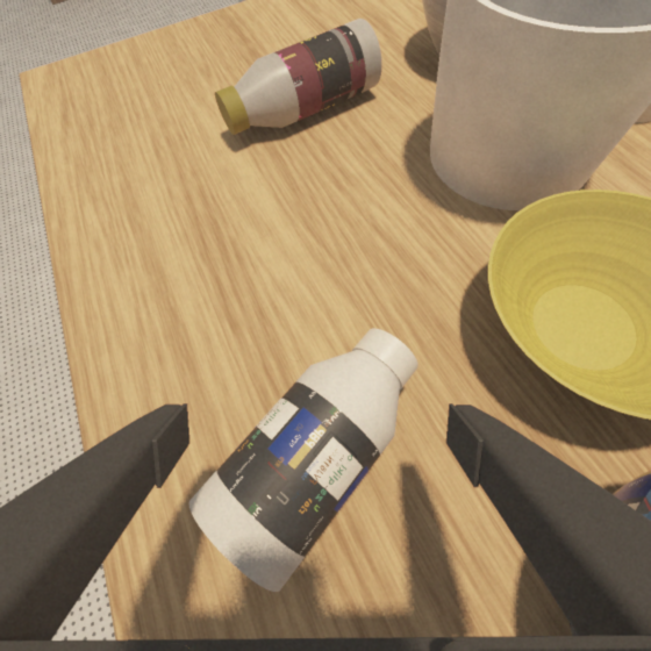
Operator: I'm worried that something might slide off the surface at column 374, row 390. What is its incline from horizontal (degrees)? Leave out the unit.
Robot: 37
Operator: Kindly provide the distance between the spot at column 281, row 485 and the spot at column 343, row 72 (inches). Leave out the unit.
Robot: 11.4
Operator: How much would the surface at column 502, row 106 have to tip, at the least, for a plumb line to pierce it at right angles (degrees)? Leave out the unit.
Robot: 87
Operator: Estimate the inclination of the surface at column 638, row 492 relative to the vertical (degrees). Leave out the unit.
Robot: 3
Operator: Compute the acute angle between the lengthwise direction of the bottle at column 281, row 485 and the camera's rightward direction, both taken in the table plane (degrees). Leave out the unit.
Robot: 50
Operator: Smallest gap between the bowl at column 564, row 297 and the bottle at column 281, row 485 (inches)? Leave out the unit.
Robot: 1.7
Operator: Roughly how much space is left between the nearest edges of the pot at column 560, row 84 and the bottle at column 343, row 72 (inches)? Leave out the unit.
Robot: 2.3
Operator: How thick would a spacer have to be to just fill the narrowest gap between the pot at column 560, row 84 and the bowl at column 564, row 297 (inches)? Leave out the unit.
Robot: 0.9
